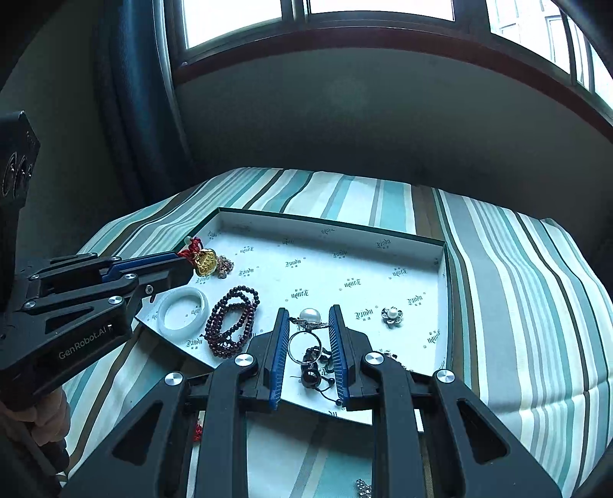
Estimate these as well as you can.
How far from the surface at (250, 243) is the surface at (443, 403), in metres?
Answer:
~0.305 metres
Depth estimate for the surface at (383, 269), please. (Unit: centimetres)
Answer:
~26.8 centimetres
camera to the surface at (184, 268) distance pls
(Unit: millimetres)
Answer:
~136 millimetres
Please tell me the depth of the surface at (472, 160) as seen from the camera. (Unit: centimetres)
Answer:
~54.1 centimetres
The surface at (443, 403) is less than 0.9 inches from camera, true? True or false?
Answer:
false
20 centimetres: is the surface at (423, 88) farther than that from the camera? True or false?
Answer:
true
